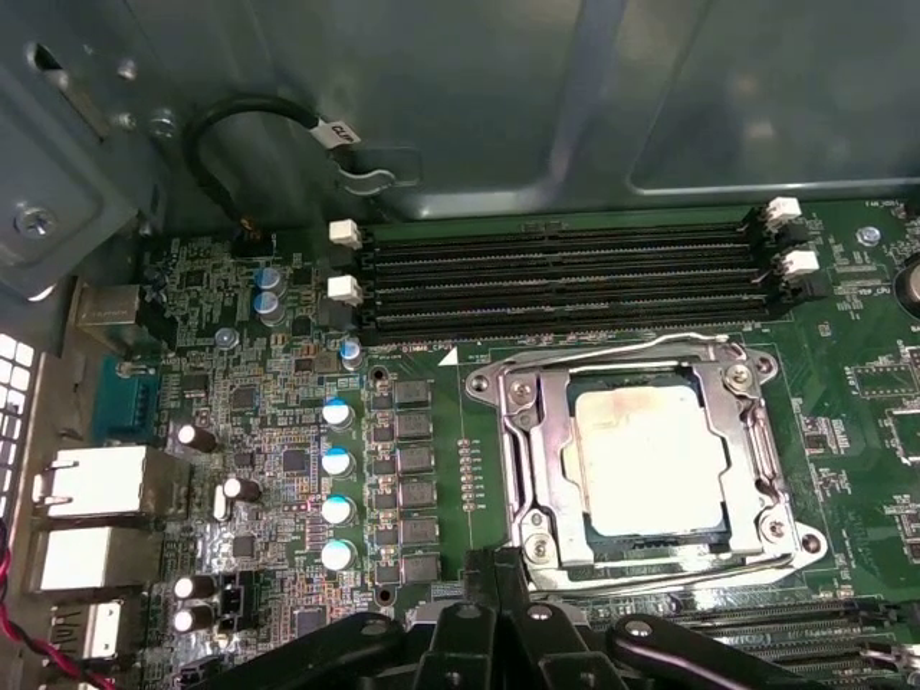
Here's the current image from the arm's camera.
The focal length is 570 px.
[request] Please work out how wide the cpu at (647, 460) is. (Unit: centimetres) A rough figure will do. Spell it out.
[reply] five centimetres
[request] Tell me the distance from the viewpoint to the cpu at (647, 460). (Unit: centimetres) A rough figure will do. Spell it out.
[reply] seventeen centimetres
